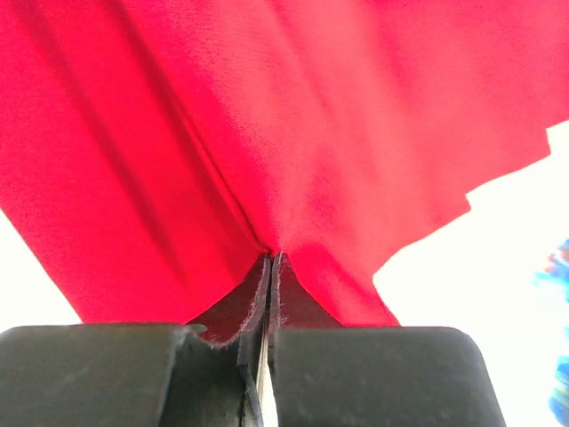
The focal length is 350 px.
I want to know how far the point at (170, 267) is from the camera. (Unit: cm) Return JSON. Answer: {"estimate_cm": 17.6}
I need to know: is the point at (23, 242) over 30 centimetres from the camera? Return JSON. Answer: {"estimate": false}
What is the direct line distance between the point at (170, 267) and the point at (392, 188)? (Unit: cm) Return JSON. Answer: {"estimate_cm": 13.0}
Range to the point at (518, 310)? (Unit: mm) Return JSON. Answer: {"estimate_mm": 305}
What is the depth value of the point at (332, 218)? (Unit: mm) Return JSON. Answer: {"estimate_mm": 189}
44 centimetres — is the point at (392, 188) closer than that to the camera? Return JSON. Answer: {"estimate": true}
